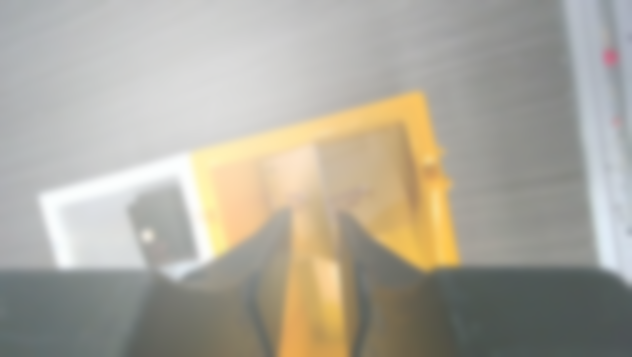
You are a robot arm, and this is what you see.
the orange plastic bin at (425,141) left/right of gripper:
Right
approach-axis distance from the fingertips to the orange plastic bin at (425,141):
1.8 cm
